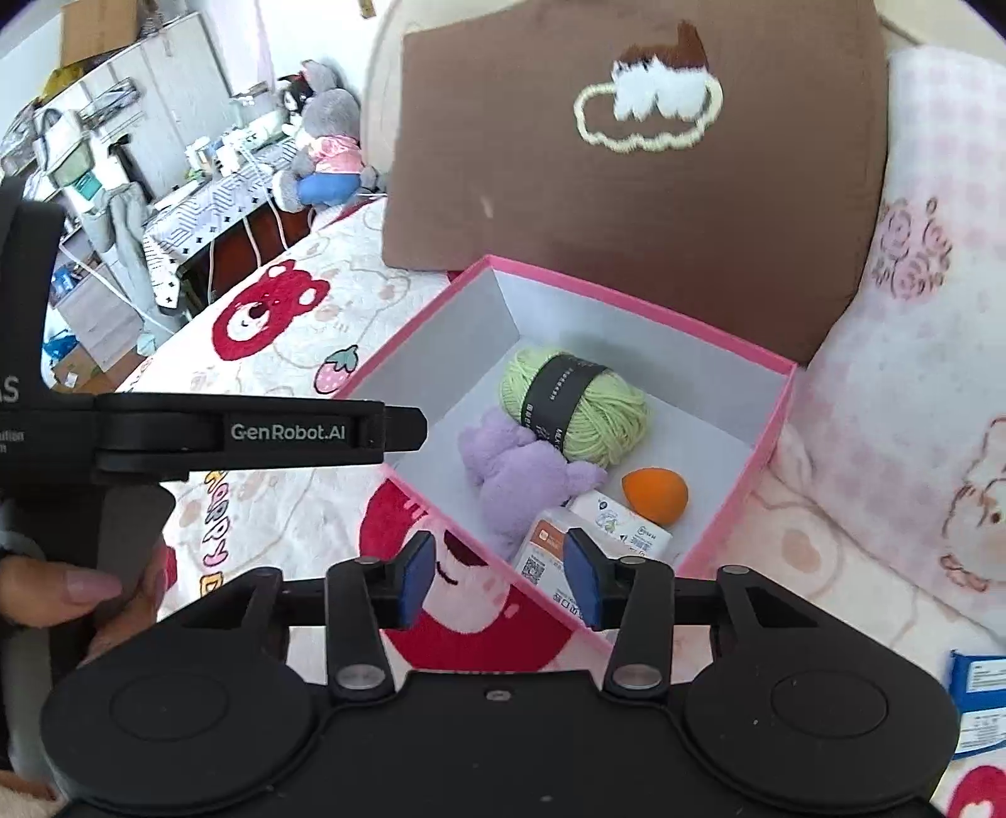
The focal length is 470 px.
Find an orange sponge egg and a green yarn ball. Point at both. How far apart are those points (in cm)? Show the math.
Orange sponge egg: pixel (654, 493), depth ≈ 31.8 cm
Green yarn ball: pixel (609, 421), depth ≈ 33.1 cm
Gap in the image plane ≈ 5.9 cm
Depth gap = 33.1 - 31.8 = 1.3 cm
Distance = √(gap in the image plane² + depth gap²) = √(5.9² + 1.3²) = 6.0 cm
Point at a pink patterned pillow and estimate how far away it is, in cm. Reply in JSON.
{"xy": [896, 435], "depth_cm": 22.5}
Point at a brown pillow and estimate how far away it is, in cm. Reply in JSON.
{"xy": [739, 219], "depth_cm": 30.0}
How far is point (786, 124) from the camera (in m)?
0.227
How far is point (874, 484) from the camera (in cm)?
24.3
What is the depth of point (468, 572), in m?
0.357
